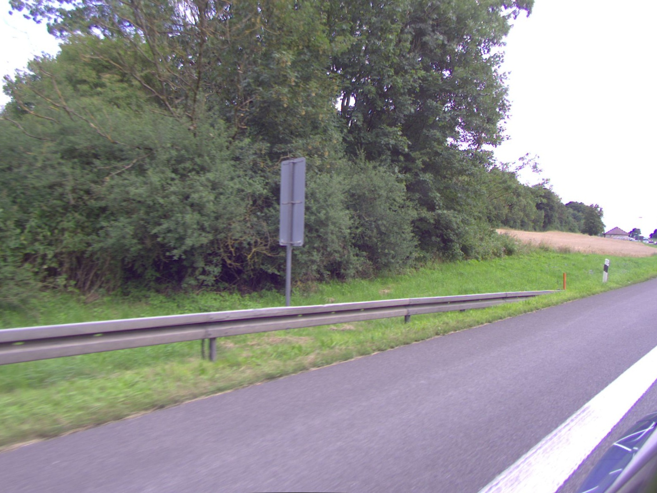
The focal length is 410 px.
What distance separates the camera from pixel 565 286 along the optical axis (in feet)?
43.7

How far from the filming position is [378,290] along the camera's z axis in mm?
11586

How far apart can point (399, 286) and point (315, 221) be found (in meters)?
4.05

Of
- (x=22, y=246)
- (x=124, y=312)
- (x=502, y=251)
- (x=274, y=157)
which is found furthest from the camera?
(x=502, y=251)

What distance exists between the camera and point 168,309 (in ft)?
26.3

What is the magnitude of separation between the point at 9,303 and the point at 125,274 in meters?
2.58

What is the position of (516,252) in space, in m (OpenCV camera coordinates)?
(10.29, 0.29, 23.20)

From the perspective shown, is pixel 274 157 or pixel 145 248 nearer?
pixel 145 248

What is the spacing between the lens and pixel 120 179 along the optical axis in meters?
7.91

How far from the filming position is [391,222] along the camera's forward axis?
43.4 feet

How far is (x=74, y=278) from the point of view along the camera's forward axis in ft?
27.6

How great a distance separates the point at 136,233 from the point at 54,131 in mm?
2619

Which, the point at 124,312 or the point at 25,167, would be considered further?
the point at 25,167

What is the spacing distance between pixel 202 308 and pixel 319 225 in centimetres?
328

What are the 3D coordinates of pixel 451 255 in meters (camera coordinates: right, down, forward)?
(5.55, 0.41, 19.02)

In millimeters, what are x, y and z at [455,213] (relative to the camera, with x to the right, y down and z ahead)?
(4728, -1180, 15674)

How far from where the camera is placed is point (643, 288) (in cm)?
1486

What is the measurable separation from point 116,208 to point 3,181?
295 cm

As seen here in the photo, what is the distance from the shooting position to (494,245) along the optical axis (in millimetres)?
21651

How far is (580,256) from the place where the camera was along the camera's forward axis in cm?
2433

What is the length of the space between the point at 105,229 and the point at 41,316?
75.0 inches

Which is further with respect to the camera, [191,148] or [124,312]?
[191,148]

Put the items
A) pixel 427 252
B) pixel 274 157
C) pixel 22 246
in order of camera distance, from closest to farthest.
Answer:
pixel 22 246
pixel 274 157
pixel 427 252
